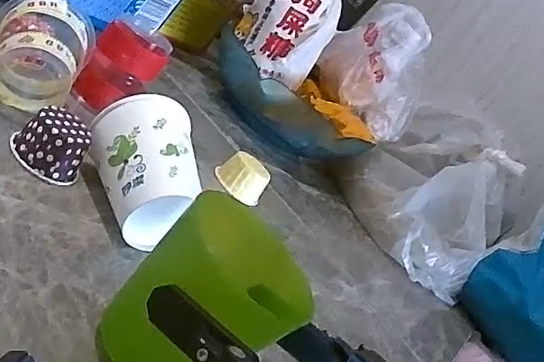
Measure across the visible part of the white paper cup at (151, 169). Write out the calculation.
Actual span ≈ 5.7 cm
Endpoints: (104, 186), (194, 154)
Span in the image = √((194 − 104)² + (186 − 154)²) = 96 px
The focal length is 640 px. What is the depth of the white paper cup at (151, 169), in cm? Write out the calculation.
Depth = focal length × actual span / span in the image = 640 × 5.7 / 96 = 38.0 cm
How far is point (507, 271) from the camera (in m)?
0.734
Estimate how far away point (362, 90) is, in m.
0.750
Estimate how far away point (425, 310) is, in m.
0.680
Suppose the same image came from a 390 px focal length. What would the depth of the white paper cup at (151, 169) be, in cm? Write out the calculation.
Depth = focal length × actual span / span in the image = 390 × 5.7 / 96 = 23.2 cm
